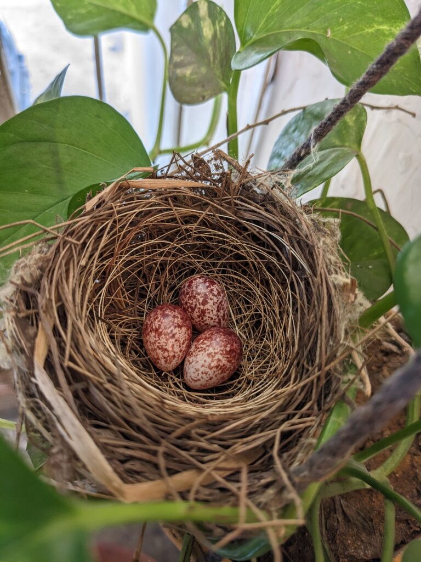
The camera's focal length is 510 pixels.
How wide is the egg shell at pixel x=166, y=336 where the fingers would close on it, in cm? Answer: roughly 1.5 cm
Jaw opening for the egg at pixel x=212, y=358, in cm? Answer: Just about 1.5 cm.
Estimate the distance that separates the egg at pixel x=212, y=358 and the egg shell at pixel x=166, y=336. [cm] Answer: It's about 1.5 cm.
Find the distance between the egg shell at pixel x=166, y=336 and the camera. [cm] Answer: About 15.3 cm.
